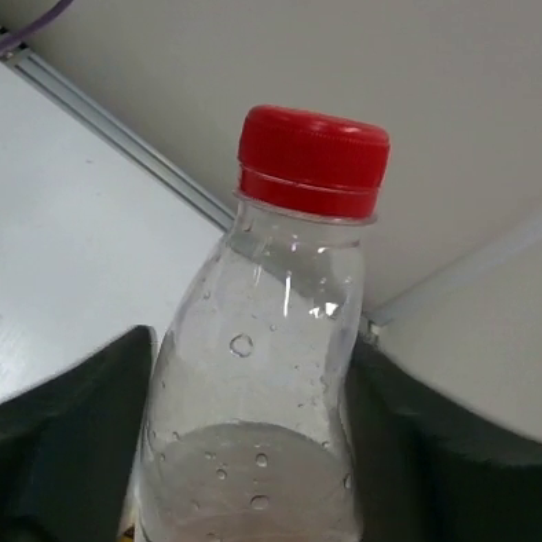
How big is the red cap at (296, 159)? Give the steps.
Actual span: about 3.0 cm
Endpoints: (239, 148), (381, 177)
Apparent span = sqrt((381 - 239)^2 + (177 - 148)^2) = 145 px
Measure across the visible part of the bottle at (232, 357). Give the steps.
Actual span: about 4.5 cm
Endpoints: (160, 352), (346, 366)
Apparent span = sqrt((346 - 160)^2 + (366 - 352)^2) = 187 px
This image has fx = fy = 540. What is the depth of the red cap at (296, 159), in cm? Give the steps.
Depth = focal length * actual span / apparent span = 540 * 3.0 / 145 = 11.2 cm
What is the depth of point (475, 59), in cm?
62.3
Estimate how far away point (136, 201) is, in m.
0.689
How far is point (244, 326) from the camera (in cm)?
11.8
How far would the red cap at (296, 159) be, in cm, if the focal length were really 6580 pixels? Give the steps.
Depth = focal length * actual span / apparent span = 6580 * 3.0 / 145 = 136.1 cm
